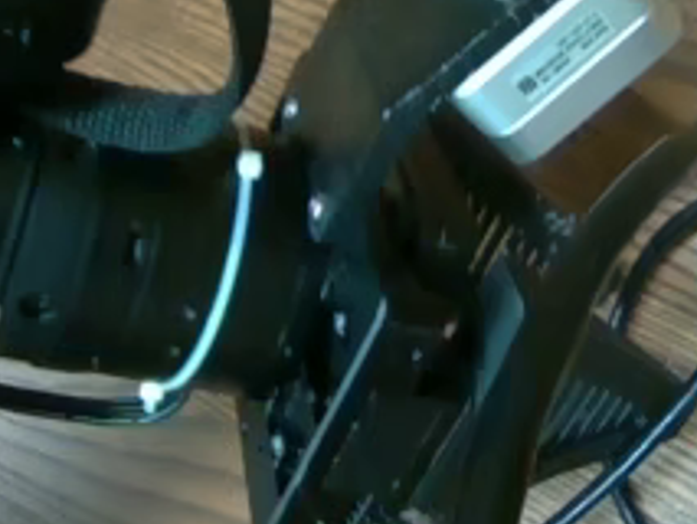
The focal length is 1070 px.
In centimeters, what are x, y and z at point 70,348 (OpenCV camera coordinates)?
(-5.0, 1.5, 20.2)

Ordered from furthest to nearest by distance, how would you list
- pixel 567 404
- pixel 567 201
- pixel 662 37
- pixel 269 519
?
pixel 567 201 → pixel 567 404 → pixel 269 519 → pixel 662 37

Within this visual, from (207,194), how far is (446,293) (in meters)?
0.049

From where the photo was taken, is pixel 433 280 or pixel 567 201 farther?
pixel 567 201

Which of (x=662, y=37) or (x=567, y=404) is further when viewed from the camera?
(x=567, y=404)

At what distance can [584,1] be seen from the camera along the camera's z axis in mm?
177

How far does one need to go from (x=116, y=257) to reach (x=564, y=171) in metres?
0.159

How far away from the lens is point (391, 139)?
189mm

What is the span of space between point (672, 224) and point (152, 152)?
0.154 metres

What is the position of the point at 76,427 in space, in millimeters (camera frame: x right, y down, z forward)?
(-102, 63, 426)

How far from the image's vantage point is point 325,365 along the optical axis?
0.205 metres

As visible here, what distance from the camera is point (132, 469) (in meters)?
0.407

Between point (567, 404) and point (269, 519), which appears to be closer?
point (269, 519)

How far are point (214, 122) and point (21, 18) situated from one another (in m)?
0.039

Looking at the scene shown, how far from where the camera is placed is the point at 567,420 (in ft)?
0.789

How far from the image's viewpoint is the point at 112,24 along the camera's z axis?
43.2cm

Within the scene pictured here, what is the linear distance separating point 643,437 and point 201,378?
110 mm

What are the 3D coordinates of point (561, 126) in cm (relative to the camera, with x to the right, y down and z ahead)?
(4.0, -2.5, 19.4)

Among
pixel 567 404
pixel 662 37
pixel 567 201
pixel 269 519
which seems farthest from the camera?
pixel 567 201

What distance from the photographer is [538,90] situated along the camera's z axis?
187 mm

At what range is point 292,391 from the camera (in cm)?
21.3

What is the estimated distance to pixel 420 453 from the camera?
0.207m

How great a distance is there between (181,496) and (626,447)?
0.621 ft
